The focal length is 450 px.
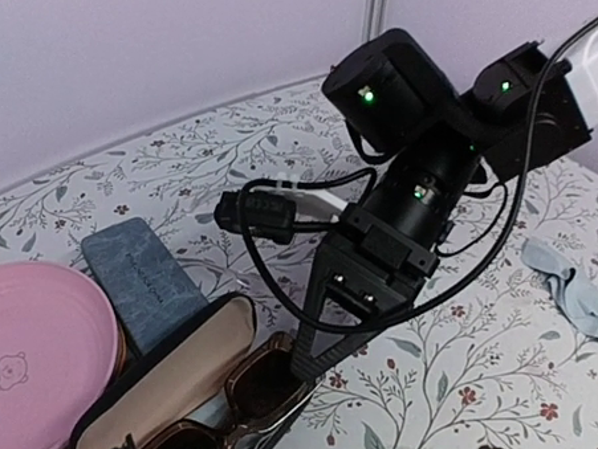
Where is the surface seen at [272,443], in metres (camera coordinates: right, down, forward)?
(-0.018, 0.141, 0.268)

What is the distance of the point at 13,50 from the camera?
438 millimetres

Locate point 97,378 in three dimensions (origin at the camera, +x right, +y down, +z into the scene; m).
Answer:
(-0.143, 0.107, 0.284)

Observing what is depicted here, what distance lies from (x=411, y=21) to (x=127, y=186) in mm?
639

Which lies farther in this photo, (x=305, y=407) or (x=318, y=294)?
(x=305, y=407)

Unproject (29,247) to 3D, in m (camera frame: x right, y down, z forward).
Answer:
(-0.280, 0.020, 0.414)

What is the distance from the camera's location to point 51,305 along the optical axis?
33.0 cm

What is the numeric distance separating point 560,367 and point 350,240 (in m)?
0.242

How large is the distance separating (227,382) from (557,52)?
30.9 cm

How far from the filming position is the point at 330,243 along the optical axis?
26.0 centimetres

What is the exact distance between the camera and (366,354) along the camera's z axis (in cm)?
34.6

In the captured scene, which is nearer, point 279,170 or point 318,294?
point 318,294

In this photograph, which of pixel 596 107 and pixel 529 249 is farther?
pixel 529 249

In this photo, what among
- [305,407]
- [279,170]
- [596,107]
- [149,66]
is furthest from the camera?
[149,66]

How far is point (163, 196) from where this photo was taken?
1.609 ft

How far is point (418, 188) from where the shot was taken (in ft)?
0.919

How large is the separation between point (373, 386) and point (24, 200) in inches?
17.32

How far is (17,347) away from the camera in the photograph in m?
0.299

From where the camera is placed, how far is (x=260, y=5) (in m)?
0.671

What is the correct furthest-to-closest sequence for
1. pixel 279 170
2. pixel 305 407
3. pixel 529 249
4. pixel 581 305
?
pixel 279 170, pixel 529 249, pixel 581 305, pixel 305 407

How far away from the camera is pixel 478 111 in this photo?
0.903ft

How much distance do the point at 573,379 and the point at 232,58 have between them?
639mm

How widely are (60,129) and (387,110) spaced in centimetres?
46.0
